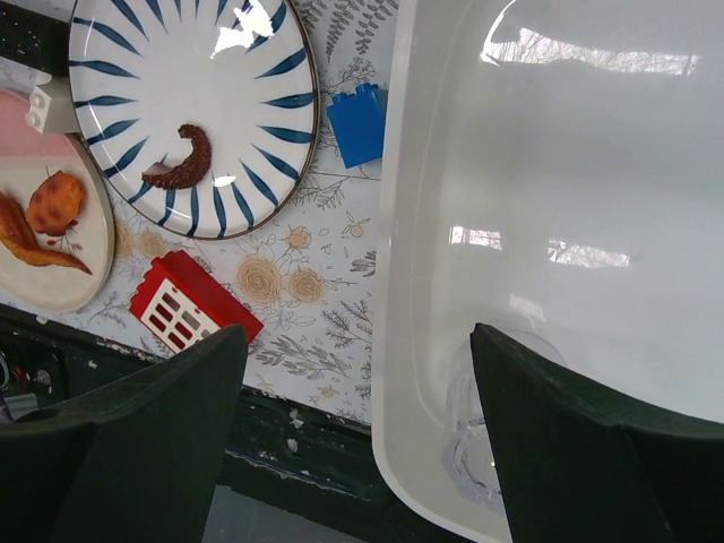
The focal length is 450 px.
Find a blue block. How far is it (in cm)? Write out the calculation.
Pixel: (355, 113)
Edge pixels: (354, 94), (375, 158)
Span in pixels = √((375 - 354)² + (158 - 94)²) = 67 px
Actual span ≈ 3.8 cm
Distance = focal length × actual span / span in pixels = 450 × 3.8 / 67 = 25.5 cm
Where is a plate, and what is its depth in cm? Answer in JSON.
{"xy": [224, 67], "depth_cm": 30.5}
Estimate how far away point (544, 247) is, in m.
0.28
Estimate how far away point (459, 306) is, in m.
0.31
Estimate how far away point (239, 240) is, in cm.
35.5
